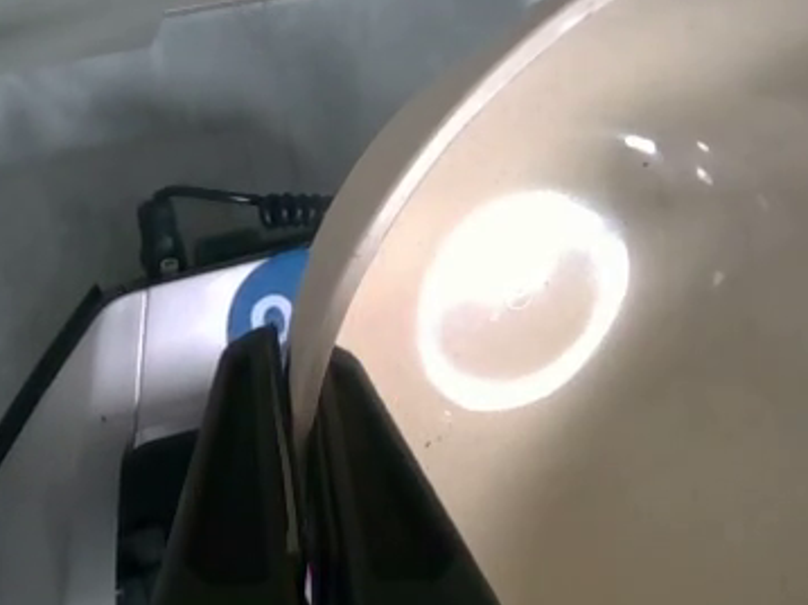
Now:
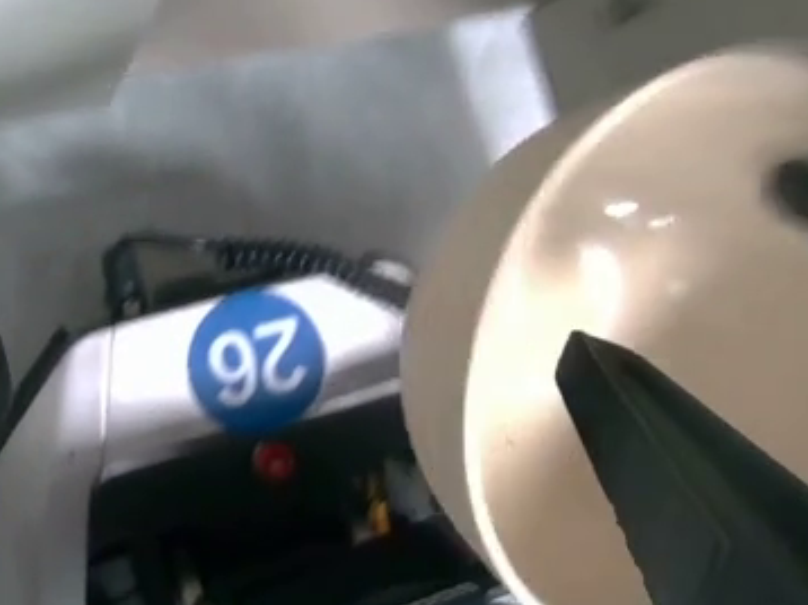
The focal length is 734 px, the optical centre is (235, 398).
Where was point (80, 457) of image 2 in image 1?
[112, 421]
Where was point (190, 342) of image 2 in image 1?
[231, 303]
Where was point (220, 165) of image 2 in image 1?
[265, 113]
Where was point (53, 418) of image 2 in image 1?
[85, 381]
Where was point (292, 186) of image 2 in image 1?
[341, 136]
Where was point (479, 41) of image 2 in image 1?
out of view
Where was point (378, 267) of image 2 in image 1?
hidden
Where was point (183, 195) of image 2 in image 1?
[226, 144]
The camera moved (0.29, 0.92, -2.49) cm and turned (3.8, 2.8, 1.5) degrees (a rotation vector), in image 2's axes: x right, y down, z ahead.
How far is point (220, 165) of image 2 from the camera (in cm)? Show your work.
Match in image 1: (265, 113)
Lens distortion: small
Corrected for the turn = (265, 113) rotated by (-3.8, -2.8, -1.5) degrees = (222, 168)
Parallax in y = 168 - 165 = 3 px, too small to triangulate
Depth ≈ 68.0 cm
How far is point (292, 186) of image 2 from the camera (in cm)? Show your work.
Match in image 1: (341, 136)
Lens distortion: small
Corrected for the turn = (341, 136) rotated by (-3.8, -2.8, -1.5) degrees = (297, 189)
Parallax in x = 297 - 292 = 5 px, too small to triangulate
Depth ≈ 70.5 cm
